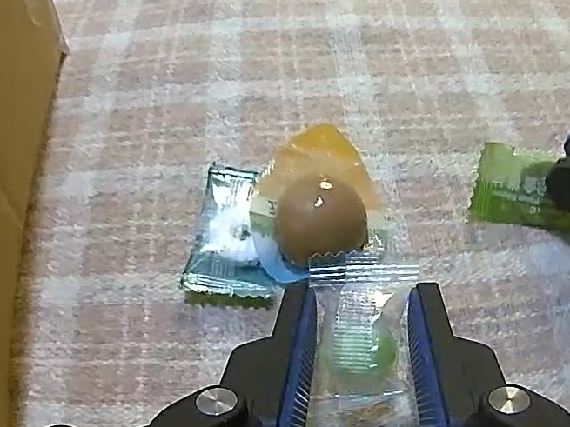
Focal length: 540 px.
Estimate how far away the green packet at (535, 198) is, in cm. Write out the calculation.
True size ≈ 2.3 cm
Edges: (530, 225), (545, 153)
Apparent size = √((545 - 530)² + (225 - 153)²) = 74 px
Depth = focal length · true size / apparent size = 540 · 2.3 / 74 = 16.8 cm
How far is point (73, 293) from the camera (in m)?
0.133
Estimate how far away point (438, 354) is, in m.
0.094
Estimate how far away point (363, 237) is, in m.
0.148
